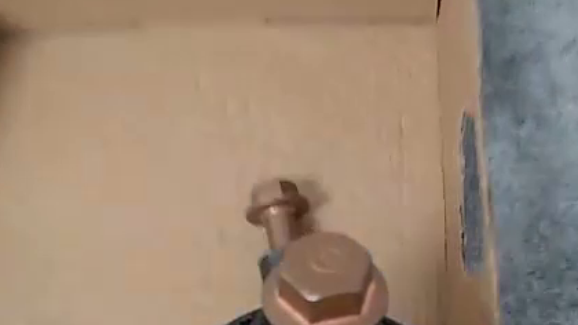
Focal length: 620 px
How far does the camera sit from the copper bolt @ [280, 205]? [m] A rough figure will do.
0.20 meters.

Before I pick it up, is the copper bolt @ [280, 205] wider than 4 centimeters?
No.

